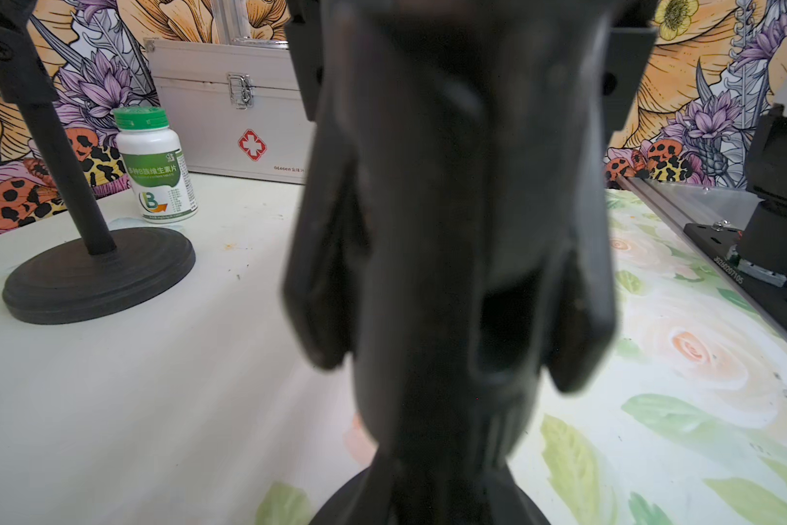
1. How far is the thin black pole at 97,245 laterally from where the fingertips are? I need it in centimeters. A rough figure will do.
28 centimeters to the left.
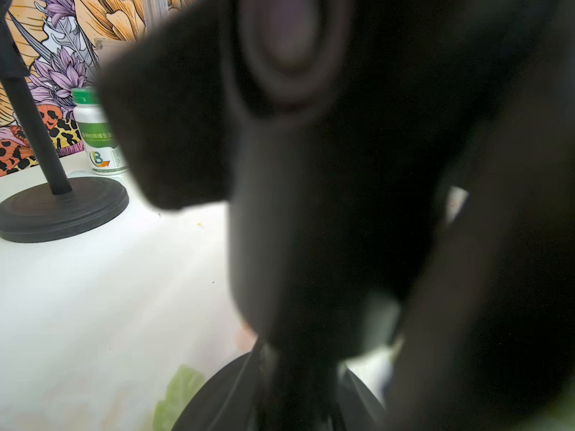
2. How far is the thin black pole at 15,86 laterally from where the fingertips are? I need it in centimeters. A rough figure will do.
25 centimeters to the left.
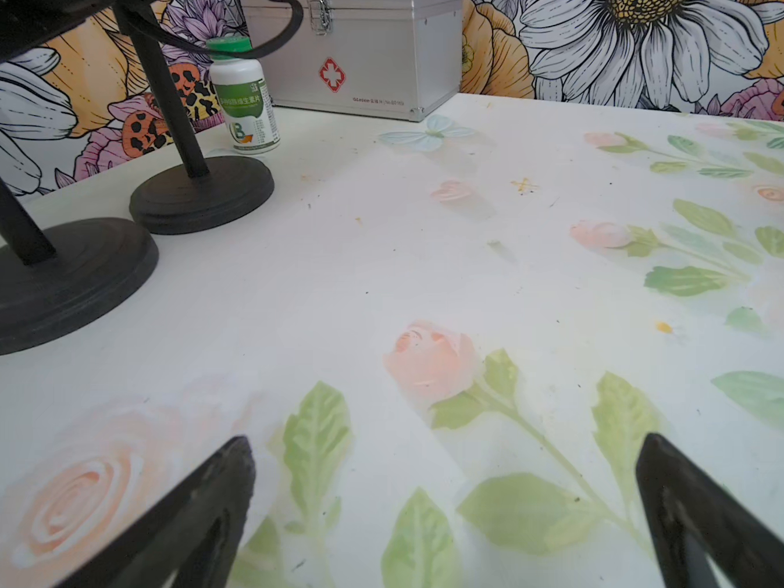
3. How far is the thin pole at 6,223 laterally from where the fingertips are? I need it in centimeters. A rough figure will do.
28 centimeters to the left.
